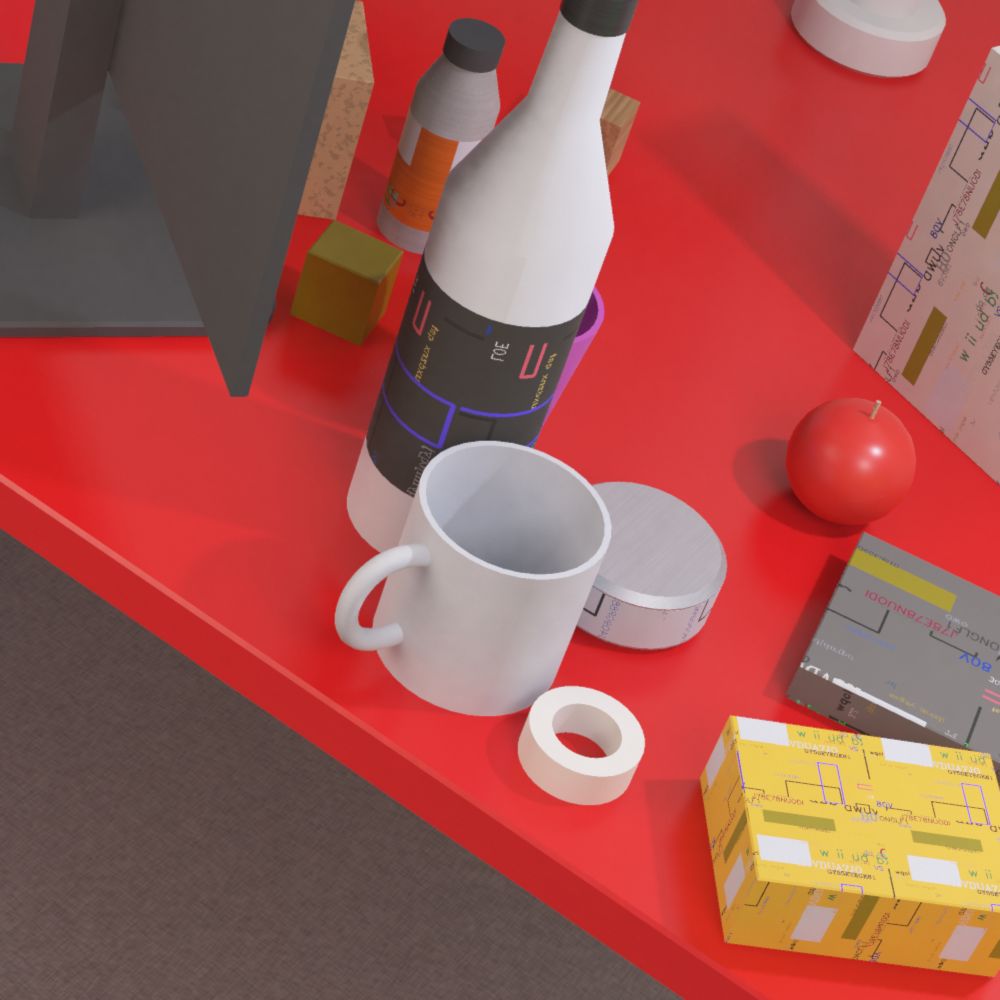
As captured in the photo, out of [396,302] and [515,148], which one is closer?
[515,148]

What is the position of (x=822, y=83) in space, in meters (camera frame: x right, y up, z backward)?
(0.203, 0.263, -1.661)

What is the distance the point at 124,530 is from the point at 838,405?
0.366 meters

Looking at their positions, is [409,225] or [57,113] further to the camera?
[409,225]

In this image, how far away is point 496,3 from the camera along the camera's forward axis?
1626 millimetres

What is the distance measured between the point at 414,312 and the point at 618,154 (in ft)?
1.279

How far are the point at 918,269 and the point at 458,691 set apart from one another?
0.400 meters

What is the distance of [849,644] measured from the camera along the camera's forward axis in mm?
1236

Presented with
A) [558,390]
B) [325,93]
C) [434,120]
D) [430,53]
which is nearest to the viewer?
[325,93]

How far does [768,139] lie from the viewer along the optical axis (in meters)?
1.594

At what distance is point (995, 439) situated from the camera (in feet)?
4.563

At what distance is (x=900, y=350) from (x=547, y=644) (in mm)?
368

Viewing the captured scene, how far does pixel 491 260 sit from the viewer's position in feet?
3.655

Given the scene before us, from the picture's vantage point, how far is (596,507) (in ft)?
3.814

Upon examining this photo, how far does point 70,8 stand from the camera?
124.7 cm

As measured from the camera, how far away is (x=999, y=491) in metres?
1.394

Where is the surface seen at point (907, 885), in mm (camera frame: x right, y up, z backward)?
(170, -161, -1101)
